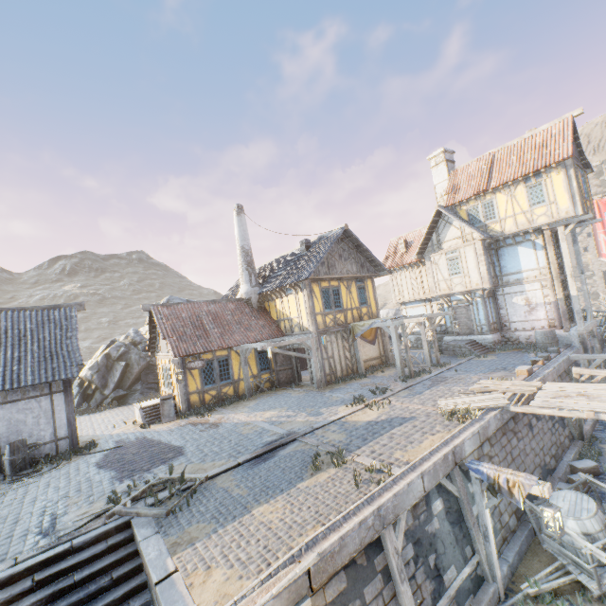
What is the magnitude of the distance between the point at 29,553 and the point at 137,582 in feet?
7.36

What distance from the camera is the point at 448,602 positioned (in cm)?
626

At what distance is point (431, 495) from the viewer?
693 cm

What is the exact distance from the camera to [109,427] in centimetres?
1495

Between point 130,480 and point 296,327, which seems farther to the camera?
point 296,327

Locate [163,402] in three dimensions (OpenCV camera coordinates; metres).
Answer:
(-7.05, 5.05, 15.30)

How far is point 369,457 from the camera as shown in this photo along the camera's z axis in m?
7.77

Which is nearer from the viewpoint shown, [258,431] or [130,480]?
[130,480]

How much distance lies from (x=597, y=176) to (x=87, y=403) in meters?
66.8

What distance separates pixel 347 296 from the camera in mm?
18484

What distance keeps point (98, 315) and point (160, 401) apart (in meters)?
71.2

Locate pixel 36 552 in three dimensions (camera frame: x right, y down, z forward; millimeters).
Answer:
(-5227, 4892, 5941)

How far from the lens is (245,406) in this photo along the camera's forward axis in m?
14.9

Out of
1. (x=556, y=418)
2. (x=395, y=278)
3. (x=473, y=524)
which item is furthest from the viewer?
(x=395, y=278)

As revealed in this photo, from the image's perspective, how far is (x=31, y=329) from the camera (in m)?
12.3

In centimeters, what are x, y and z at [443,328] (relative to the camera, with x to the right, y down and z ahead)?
(1097, 196, 2364)

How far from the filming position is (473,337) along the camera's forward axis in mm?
19938

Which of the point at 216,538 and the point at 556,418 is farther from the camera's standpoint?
the point at 556,418

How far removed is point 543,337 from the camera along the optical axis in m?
16.8

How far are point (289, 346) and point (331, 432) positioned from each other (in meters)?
8.84

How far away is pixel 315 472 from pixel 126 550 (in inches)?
166

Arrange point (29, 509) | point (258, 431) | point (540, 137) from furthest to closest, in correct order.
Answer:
point (540, 137), point (258, 431), point (29, 509)

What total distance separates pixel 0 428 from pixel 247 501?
10.4 m
